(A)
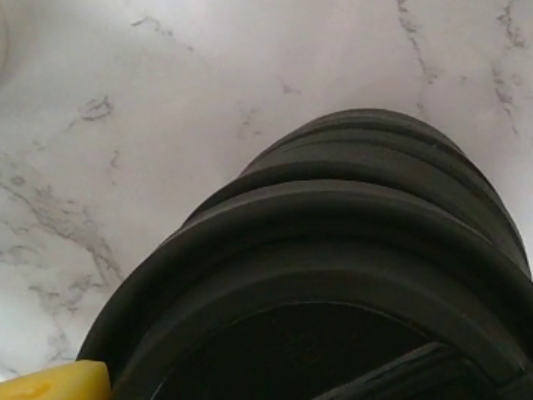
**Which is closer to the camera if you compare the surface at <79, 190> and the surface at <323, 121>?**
the surface at <323, 121>

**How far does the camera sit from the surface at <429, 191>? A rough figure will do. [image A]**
5 inches

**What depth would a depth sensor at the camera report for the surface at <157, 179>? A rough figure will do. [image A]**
9 inches

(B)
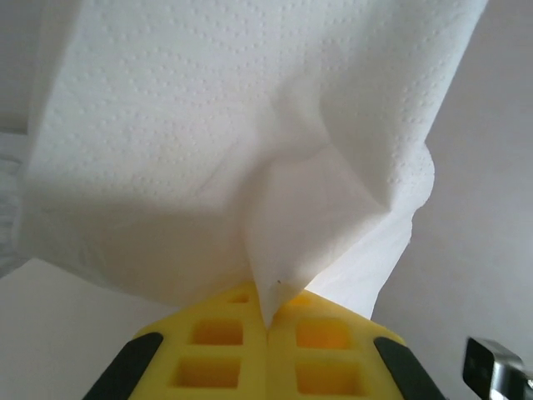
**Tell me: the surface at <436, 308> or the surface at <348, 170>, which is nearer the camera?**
the surface at <348, 170>

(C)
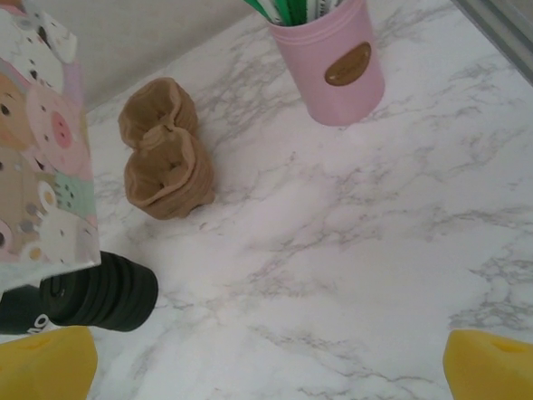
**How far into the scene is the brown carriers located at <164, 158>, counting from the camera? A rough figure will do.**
19 inches

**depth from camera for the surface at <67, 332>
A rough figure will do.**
3 inches

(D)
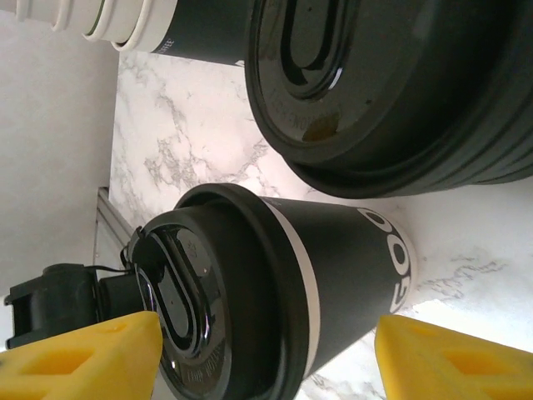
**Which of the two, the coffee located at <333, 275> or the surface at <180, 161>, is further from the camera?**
the surface at <180, 161>

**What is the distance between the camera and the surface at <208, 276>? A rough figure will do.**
4 inches

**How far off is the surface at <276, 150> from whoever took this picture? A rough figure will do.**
4 inches

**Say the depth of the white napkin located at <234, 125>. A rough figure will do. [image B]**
3 inches

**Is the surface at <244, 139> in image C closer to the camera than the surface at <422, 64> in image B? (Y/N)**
N

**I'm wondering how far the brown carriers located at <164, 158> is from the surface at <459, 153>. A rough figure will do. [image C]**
14 inches

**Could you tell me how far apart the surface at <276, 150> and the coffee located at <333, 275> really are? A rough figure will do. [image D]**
2 inches

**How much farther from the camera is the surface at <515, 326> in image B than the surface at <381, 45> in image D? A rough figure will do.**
20 inches

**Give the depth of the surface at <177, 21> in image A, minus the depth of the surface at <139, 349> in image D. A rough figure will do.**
5 inches

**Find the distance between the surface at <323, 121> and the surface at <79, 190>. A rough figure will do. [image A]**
4 inches

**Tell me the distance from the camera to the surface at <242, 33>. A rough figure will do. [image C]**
25 inches

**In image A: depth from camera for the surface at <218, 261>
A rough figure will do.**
4 inches

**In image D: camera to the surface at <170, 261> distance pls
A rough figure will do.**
5 inches

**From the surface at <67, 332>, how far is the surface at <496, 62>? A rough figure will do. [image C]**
19 inches

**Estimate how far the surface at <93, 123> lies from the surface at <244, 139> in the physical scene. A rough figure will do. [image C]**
15 inches

